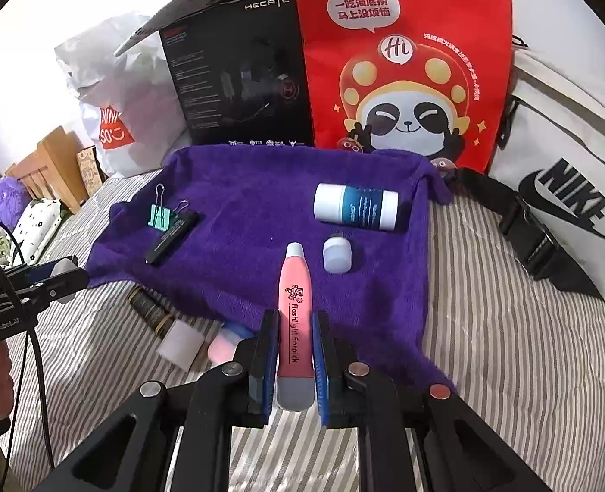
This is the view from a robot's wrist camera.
Q1. Is the pink flashlight earpick @ (296, 324) or the striped bedding @ (506, 367) the nearer one?
A1. The pink flashlight earpick.

Q2. I'd like to know how much farther the point at (270, 219) is than the point at (345, 325) from where the camera is. [inches]
A2. 3.5 inches.

Q3. Relative to the camera, is the point at (102, 349) nearer than the point at (182, 121)?
A3. Yep.

Q4. how far between the pink flashlight earpick @ (296, 324) and the white block @ (182, 343)
[inches]
A4. 4.1 inches.

Q5. Please verify whether the lens is less than 4.6 inches from the point at (410, 142).
A5. Nope.

Q6. Work out how far the point at (410, 142) is from the striped bedding @ (506, 367). [inches]
A6. 9.8 inches.

Q7. Which one is closer up, the point at (97, 407) or the point at (311, 351)?
A7. The point at (311, 351).

Q8. If you measured straight from the point at (97, 407) to the point at (270, 219) with a ruler, what would you get, in inches?
A8. 10.1 inches.

